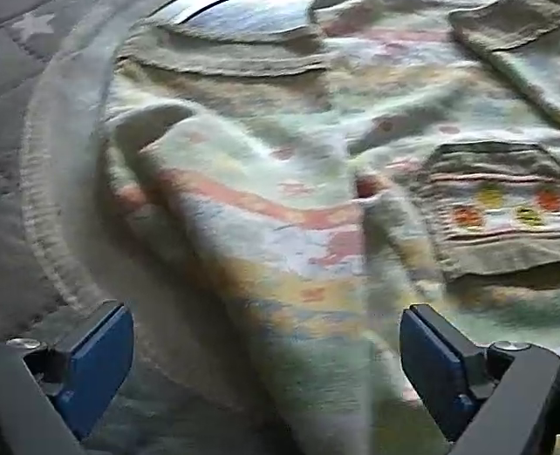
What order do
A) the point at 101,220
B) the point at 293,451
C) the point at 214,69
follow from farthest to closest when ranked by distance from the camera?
the point at 214,69
the point at 101,220
the point at 293,451

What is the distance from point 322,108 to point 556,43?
163mm

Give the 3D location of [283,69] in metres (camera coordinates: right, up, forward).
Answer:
(0.002, 0.075, 0.301)

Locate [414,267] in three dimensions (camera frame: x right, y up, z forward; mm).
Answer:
(46, -14, 221)

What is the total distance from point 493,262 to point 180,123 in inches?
5.18

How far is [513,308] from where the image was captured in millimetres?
223

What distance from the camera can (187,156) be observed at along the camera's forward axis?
0.754 ft

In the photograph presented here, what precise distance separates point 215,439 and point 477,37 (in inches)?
10.46

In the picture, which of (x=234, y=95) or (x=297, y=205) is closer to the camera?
(x=297, y=205)

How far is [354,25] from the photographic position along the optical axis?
13.35 inches

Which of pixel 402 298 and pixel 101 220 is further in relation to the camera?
pixel 101 220

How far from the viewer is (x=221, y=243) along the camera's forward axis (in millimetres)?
201

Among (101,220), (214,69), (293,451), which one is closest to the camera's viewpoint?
(293,451)

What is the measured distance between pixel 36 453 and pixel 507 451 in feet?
0.186

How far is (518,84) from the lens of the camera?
12.58 inches

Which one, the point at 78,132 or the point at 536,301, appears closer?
the point at 536,301

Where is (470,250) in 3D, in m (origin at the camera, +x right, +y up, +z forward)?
(0.072, -0.010, 0.238)

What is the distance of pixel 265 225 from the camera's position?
214 millimetres

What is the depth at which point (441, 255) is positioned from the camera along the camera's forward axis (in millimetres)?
236

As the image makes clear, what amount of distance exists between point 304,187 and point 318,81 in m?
0.078

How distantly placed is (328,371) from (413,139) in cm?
14.1

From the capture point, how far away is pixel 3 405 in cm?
8.0

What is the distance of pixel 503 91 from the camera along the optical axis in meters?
0.316
